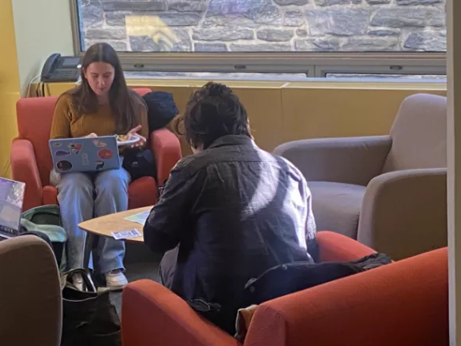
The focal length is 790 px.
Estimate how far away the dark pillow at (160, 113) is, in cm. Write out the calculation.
Edges: (158, 90), (165, 127)
Physical span ≈ 18.7 cm
Span in pixels = √((165 − 158)² + (127 − 90)²) = 38 px
Depth = focal length × physical span / span in pixels = 790 × 18.7 / 38 = 388.8 cm
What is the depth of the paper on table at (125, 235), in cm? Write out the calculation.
Edges: (111, 234), (142, 234)
Physical span ≈ 10.8 cm
Span in pixels = 142 − 111 = 31 px
Depth = focal length × physical span / span in pixels = 790 × 10.8 / 31 = 275.2 cm
